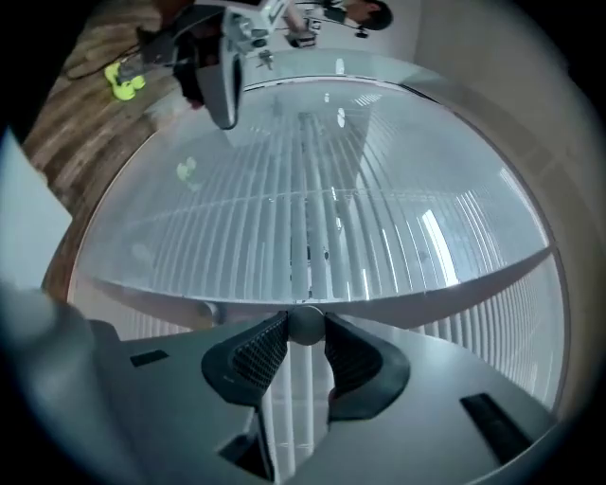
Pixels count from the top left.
Q1. Can you tell if the round knob at (306, 332) is more than 14 cm away from the camera? Reply YES or NO.
A1. NO

Q2. Depth to the spot at pixel (292, 338), please. Measure in centimetres. Number only.
A2. 10.3

Q3. Report the depth value at the spot at pixel (379, 167). Measure in centimetres. Number only.
A3. 23.5

Q4. Give me the depth of the spot at pixel (373, 237). Measure in centimetres. Number only.
A4. 17.1

Q5. Where along the depth axis is the spot at pixel (267, 256), counting from the camera, in centimetres? Number only.
A5. 16.9

